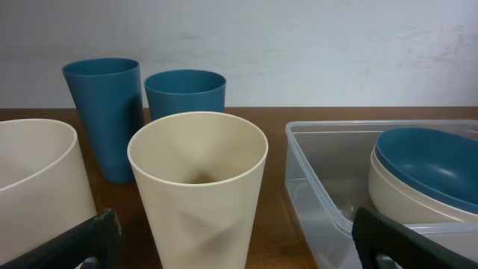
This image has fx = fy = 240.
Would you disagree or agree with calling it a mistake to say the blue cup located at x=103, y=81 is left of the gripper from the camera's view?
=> disagree
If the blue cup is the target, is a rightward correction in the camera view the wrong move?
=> yes
